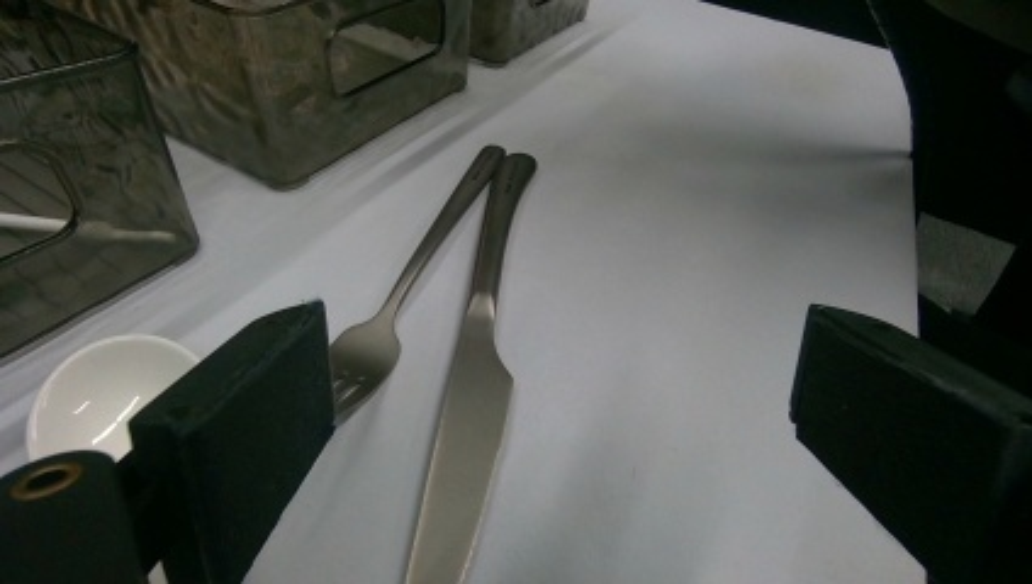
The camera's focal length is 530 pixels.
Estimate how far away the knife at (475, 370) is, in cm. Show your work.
Physical size: about 2.1 cm
Edge pixels: (450, 365), (512, 378)
Apparent size = sqrt((512 - 450)^2 + (378 - 365)^2) = 63 px
Distance from the camera = focal length * physical size / apparent size = 530 * 2.1 / 63 = 17.7 cm
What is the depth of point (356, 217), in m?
0.23
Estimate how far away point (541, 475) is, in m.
0.16
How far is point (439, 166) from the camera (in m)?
0.27
